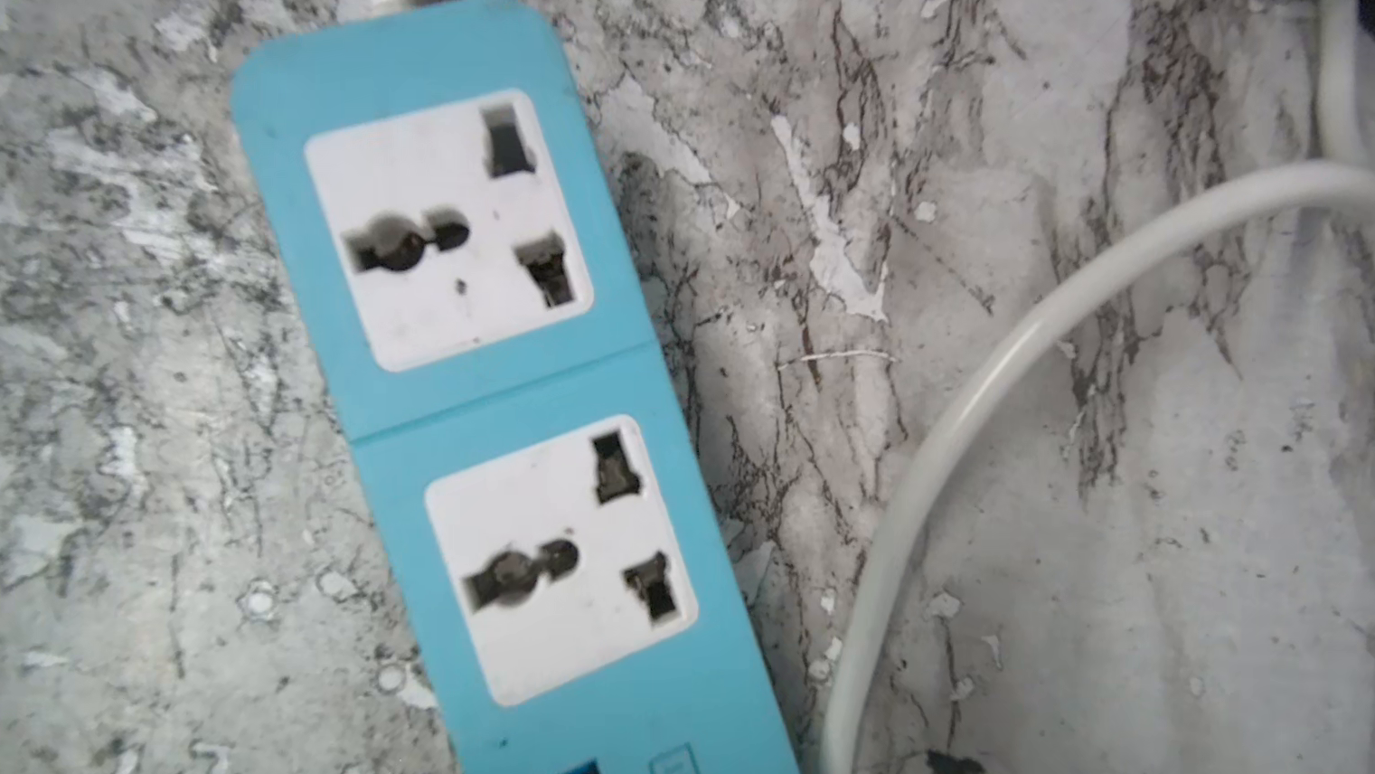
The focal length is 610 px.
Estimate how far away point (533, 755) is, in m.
0.09
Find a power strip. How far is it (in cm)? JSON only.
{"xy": [422, 155], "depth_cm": 8.9}
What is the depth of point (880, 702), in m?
0.14
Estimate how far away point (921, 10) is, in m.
0.15
